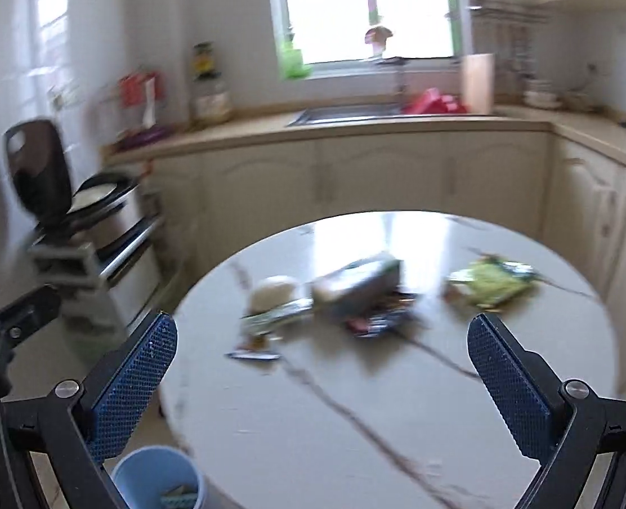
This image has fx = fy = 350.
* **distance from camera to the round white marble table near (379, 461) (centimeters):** 23.1
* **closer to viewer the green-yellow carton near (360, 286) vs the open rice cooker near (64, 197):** green-yellow carton
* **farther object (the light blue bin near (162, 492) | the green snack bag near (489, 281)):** light blue bin
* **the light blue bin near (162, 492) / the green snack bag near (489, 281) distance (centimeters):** 86.4
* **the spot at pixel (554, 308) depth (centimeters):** 32.8
